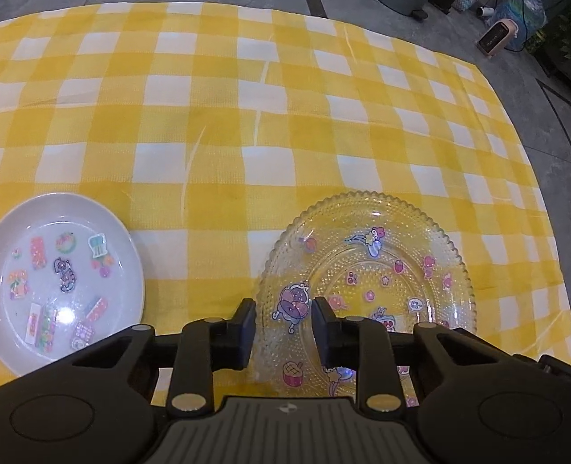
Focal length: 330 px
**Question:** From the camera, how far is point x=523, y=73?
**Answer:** 1.459 m

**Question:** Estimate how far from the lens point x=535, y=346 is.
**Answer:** 0.228 m

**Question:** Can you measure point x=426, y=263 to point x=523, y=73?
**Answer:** 2.075 m

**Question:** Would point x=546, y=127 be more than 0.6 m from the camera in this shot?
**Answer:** Yes

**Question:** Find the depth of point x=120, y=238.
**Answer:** 0.153 m

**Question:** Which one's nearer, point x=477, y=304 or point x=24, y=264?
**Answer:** Point x=24, y=264

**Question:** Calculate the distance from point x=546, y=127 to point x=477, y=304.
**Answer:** 1.772 m

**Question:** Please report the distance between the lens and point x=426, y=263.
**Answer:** 0.212 m

